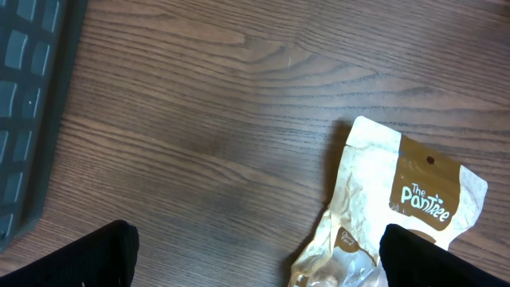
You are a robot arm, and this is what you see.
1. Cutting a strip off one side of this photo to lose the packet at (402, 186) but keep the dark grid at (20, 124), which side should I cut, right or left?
Right
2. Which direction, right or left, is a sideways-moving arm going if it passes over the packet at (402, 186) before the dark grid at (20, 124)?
Left
